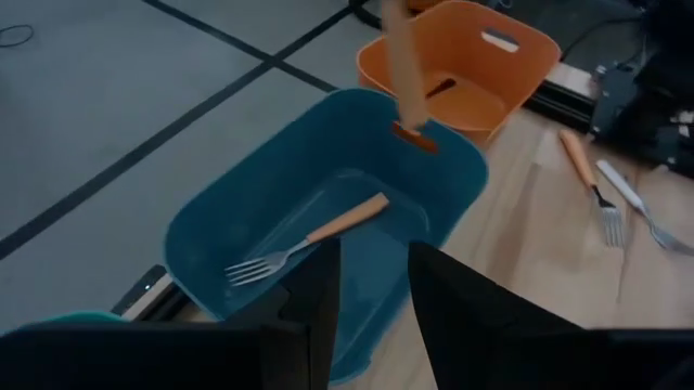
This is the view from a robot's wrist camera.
Now find how far pixel (600, 321) is from pixel (431, 106). Answer in centimetres.
=> 36.2 centimeters
For the log: distance between pixel (388, 169) and pixel (39, 129) (centimetres)?
=> 181.7 centimeters
How far off is pixel (215, 151) from whoever took this picture (centimetres)?
=> 155.4 centimeters
Of pixel (431, 106) and pixel (39, 129), which lies nearer to the camera?
=> pixel (431, 106)
Depth order question: does pixel (472, 112) come after pixel (388, 169) going away from the camera? Return a boolean.
=> true
Let me know the depth of pixel (60, 94). Answer in centimetres.
=> 167.6 centimeters
